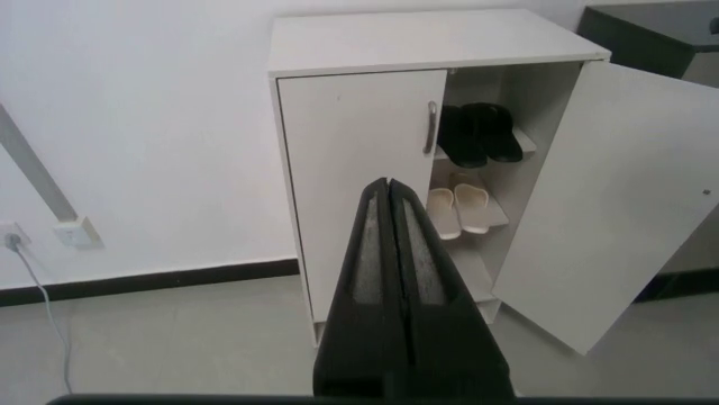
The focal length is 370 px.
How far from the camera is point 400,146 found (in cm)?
54.3

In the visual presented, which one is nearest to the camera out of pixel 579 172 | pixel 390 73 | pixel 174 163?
pixel 390 73

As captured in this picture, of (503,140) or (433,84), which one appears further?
(503,140)

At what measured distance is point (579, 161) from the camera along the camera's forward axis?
59.4 centimetres

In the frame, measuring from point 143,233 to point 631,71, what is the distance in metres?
1.014

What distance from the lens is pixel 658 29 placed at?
0.583 m

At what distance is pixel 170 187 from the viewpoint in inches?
32.47

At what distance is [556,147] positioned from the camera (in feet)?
1.997

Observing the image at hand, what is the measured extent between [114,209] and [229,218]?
0.835ft

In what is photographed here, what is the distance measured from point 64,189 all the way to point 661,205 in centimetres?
110.9

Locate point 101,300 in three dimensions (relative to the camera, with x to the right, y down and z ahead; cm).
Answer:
(-70.3, 25.7, 100.3)

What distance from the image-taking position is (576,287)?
703 millimetres

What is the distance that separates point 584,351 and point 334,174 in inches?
25.64

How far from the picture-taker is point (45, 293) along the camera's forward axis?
3.175 ft

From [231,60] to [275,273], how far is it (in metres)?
0.603

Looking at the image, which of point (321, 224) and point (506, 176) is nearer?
point (321, 224)

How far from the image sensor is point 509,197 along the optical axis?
790 mm

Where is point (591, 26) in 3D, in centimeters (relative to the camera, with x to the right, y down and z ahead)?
(44.3, -34.3, 69.3)

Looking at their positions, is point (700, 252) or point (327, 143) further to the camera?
point (700, 252)

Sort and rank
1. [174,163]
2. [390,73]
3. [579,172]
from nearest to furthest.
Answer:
[390,73], [579,172], [174,163]

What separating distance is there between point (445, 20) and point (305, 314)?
761mm

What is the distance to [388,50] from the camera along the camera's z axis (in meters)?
0.491

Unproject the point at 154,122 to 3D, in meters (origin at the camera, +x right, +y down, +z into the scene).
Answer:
(-0.401, -0.167, 0.722)
